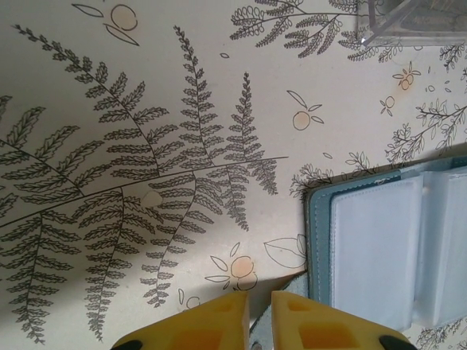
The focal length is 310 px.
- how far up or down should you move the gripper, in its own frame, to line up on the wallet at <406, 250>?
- Shift 2.9 centimetres down.
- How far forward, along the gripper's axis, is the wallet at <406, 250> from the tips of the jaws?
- 6.7 centimetres in the pointing direction.
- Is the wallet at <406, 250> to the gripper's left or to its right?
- Right, no doubt.
